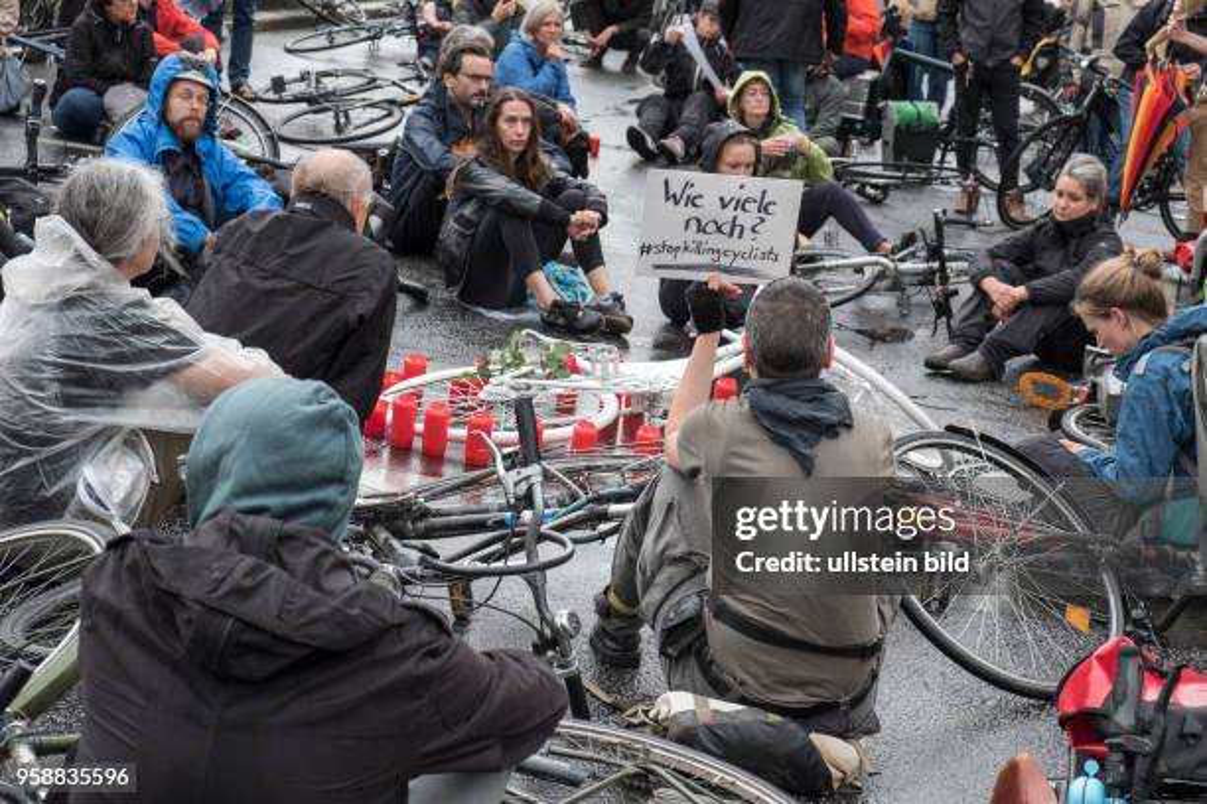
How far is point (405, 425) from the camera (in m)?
7.59
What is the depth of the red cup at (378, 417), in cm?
771.1
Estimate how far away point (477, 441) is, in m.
7.44
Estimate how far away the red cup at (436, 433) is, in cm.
753.9
